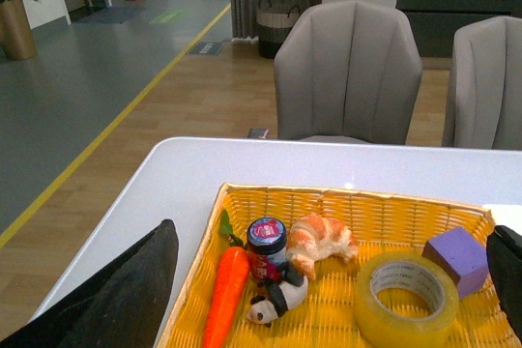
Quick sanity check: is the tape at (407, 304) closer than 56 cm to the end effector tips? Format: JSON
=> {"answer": true}
